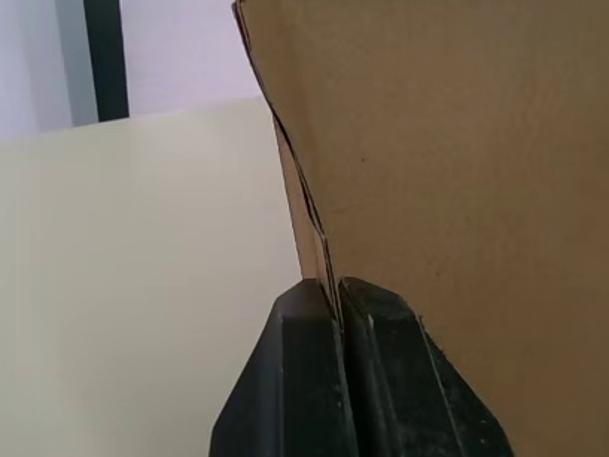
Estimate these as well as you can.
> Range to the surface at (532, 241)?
5.7 inches
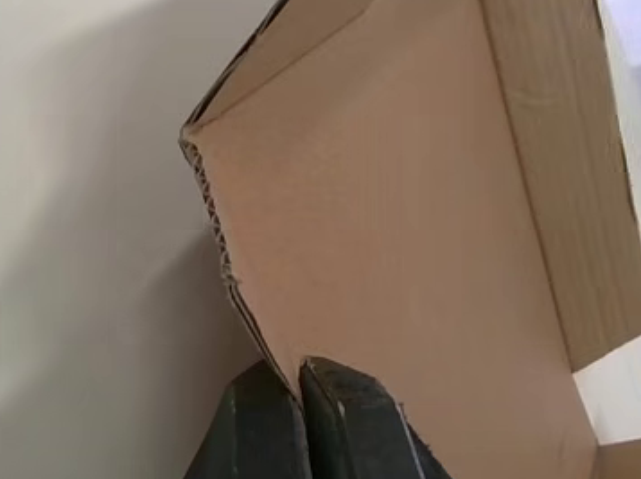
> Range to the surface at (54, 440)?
3.5 inches
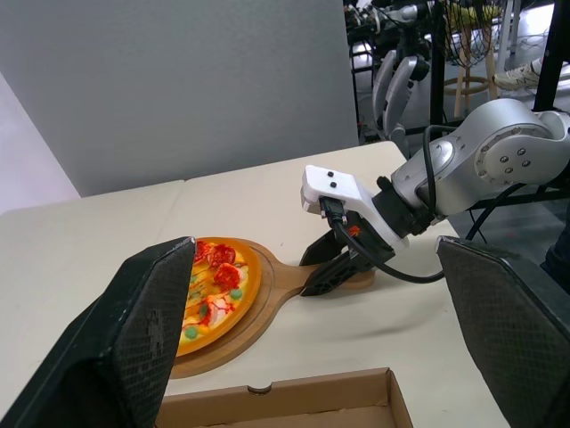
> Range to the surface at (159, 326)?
2.9 inches
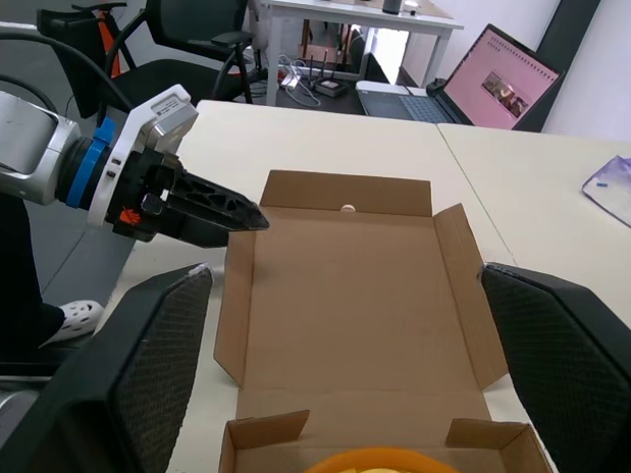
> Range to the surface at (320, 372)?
11.7 inches
